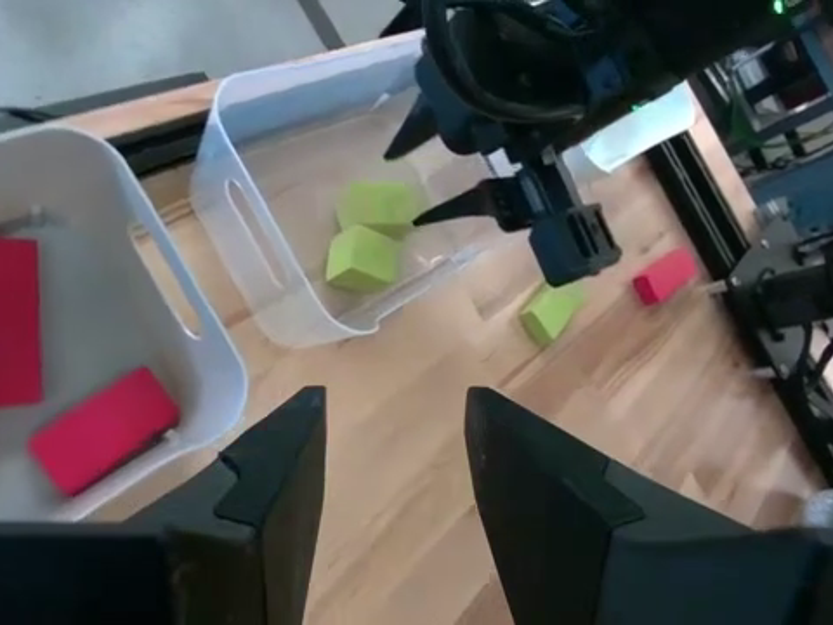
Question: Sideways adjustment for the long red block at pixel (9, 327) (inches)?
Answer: 6.4 in left

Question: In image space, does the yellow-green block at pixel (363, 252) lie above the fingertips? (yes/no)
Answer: Yes

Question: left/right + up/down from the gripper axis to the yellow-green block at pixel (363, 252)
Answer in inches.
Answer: 0.2 in left; 0.9 in down

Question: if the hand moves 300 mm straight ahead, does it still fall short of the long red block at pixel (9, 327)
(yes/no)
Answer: No

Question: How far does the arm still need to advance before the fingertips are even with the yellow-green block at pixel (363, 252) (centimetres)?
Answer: 22.8 cm

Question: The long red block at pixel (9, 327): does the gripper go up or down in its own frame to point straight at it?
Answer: Down

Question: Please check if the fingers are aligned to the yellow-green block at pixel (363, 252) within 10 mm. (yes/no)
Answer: No

